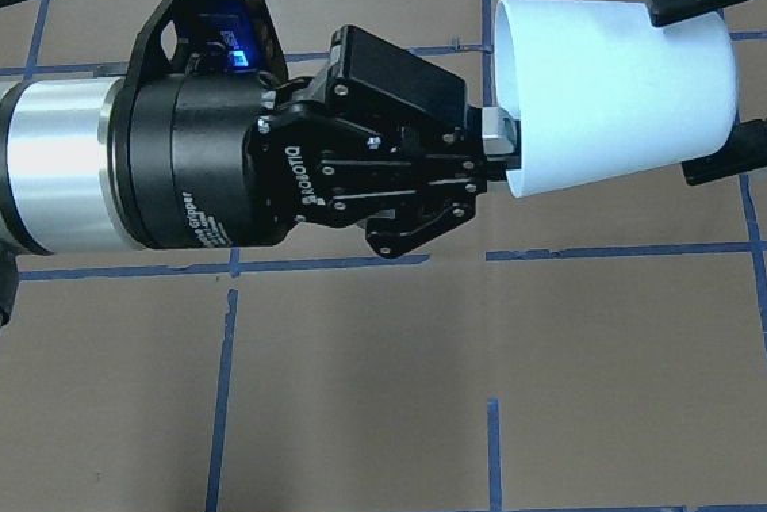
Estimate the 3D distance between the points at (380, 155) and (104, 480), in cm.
56.6
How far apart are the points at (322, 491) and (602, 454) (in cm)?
24.0
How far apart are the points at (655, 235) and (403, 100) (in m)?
0.56
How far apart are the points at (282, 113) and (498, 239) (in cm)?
53.4
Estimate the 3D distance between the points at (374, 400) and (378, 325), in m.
0.07
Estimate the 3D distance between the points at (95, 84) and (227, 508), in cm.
49.3
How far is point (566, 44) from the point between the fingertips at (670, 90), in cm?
5.3
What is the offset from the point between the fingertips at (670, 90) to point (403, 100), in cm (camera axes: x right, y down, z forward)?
-10.5, 0.7, -1.3
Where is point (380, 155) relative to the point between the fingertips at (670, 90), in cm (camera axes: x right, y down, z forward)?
-11.6, 2.4, 1.0
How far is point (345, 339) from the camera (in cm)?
86.0
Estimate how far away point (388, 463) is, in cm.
80.6
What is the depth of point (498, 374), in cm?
83.4
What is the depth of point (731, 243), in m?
0.87
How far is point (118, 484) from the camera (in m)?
0.81
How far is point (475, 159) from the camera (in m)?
0.39
